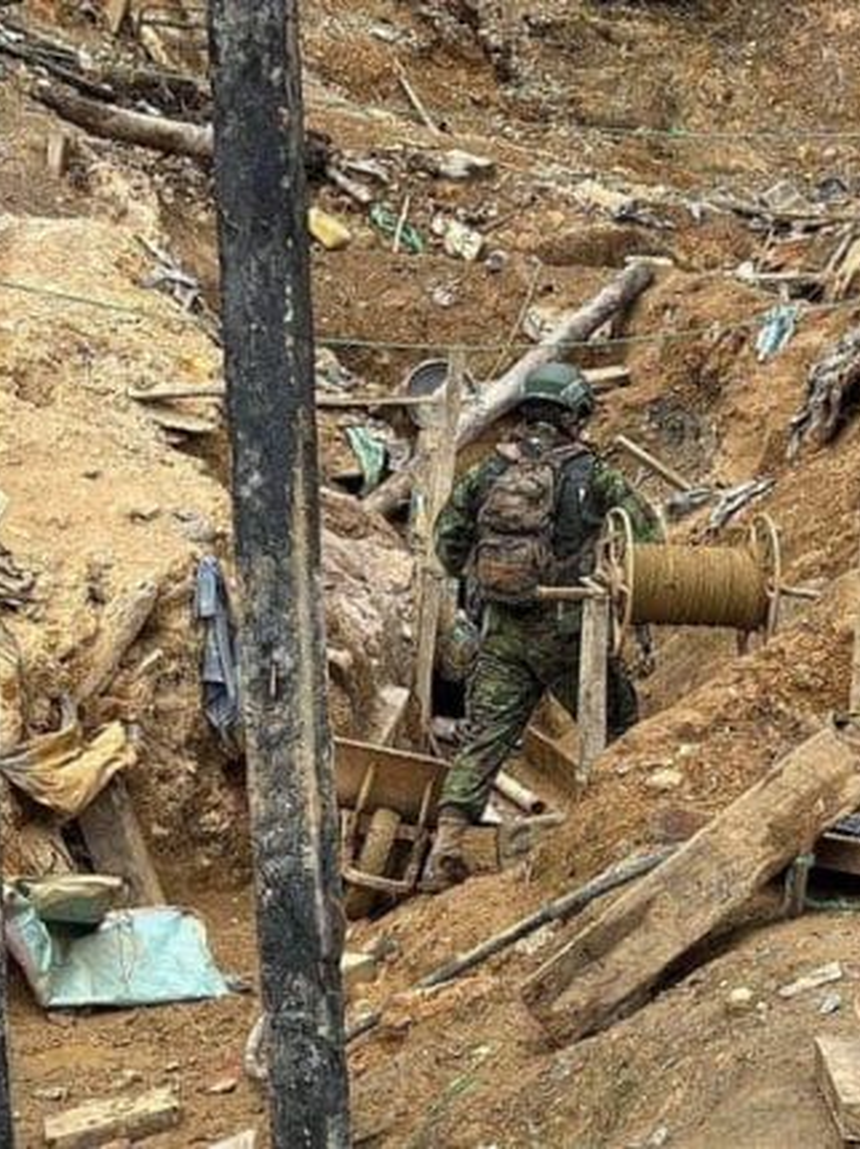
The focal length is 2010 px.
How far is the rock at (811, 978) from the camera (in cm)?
543.4
